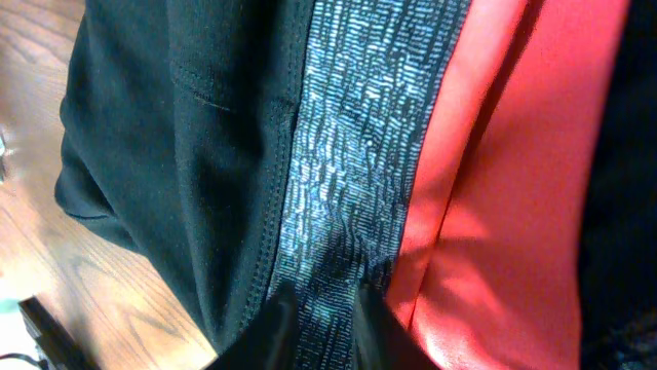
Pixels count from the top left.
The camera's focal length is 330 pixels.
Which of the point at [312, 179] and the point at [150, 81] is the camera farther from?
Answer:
the point at [150, 81]
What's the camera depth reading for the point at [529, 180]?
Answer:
around 7.0 centimeters
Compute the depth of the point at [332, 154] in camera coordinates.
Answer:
around 8.5 centimeters
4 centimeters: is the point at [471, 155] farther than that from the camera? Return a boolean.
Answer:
true
